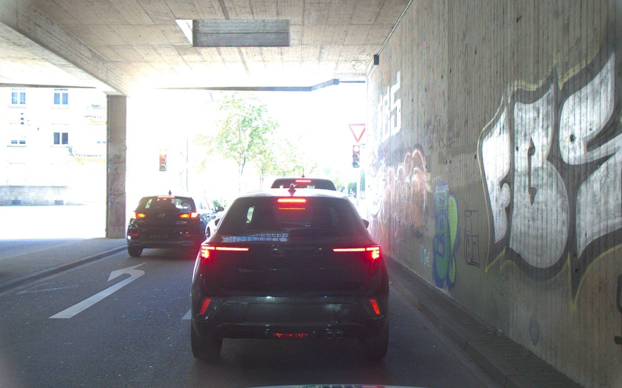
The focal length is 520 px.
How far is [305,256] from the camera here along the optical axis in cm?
431

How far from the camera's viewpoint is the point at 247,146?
56.7 meters

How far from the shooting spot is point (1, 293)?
7.58m

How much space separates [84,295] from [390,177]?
6975mm

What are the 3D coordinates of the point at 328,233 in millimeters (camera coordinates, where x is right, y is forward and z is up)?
(105, 4424, -349)

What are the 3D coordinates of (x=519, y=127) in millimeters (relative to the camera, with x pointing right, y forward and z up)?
(2011, 5165, 601)

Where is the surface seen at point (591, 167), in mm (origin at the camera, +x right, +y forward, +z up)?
(2056, 3911, 168)

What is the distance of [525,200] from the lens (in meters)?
5.03

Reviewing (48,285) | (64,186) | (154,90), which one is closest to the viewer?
(48,285)

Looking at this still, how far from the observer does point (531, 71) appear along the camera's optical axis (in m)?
4.95

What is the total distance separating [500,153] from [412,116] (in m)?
4.28

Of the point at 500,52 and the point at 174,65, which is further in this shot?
the point at 174,65

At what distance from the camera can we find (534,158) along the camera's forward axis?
482 cm

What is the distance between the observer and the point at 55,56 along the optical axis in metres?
10.9

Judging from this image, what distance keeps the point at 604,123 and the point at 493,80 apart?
2.23 metres

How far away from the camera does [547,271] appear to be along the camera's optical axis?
4.59 m

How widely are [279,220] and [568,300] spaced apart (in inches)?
105

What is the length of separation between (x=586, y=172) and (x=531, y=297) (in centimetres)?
143

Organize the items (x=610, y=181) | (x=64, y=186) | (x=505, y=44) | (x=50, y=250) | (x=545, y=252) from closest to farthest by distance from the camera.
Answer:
(x=610, y=181), (x=545, y=252), (x=505, y=44), (x=50, y=250), (x=64, y=186)

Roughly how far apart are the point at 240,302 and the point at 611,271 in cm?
281

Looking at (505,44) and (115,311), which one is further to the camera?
(115,311)

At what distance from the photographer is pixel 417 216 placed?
9.48 m

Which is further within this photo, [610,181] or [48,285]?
[48,285]
